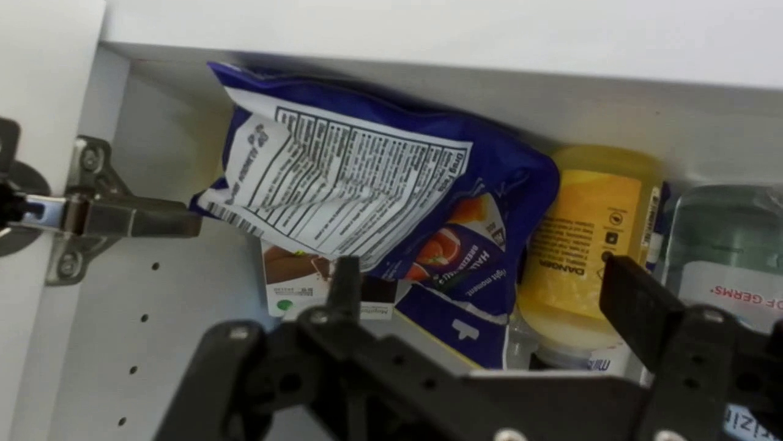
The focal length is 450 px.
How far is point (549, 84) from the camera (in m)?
0.132
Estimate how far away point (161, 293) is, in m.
0.277
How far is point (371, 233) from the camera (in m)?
0.218
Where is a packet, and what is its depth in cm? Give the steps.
Pixel: (406, 187)
Opposite edges: (222, 159), (519, 254)
Size in the image = √((519 − 222)² + (254 − 159)²) = 312 px
Real size ≈ 13.8 cm
Distance from the camera = focal length × real size ÷ size in the image = 450 × 13.8 ÷ 312 = 19.9 cm
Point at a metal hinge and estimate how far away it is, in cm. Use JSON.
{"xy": [93, 216], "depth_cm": 18.8}
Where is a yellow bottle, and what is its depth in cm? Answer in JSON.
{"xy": [596, 224], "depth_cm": 17.9}
